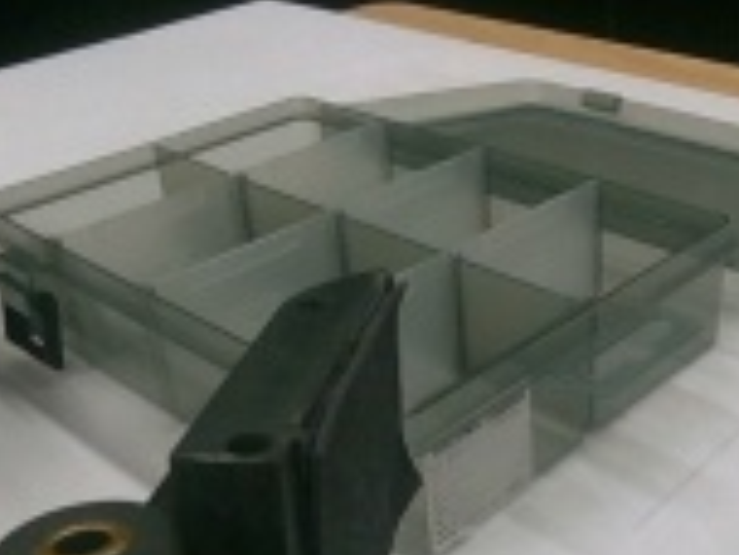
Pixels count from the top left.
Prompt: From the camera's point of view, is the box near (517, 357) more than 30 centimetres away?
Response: No

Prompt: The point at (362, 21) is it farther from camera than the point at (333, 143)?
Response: Yes

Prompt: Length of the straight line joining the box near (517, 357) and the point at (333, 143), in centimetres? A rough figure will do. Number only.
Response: 16

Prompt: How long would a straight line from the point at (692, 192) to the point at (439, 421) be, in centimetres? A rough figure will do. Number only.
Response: 22

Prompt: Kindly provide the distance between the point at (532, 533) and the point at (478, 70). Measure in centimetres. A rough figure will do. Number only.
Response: 37

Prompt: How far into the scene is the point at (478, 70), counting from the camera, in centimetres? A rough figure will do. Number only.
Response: 57

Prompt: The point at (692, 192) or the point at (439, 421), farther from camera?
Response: point at (692, 192)

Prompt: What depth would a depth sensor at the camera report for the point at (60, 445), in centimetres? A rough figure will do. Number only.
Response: 30

